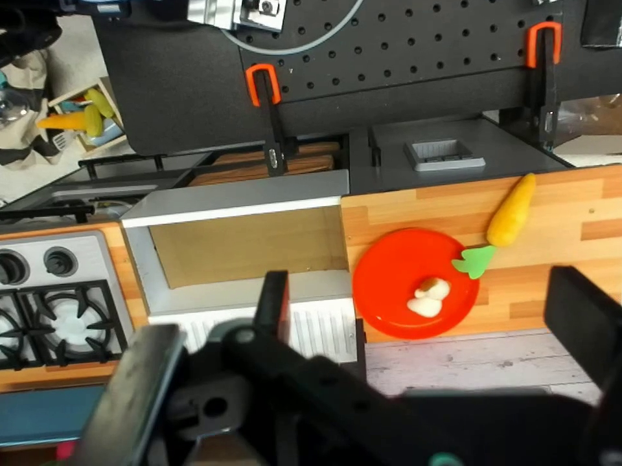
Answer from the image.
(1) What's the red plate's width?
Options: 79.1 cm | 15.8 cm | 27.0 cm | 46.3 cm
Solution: 15.8 cm
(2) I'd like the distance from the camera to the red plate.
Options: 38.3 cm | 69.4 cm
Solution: 69.4 cm
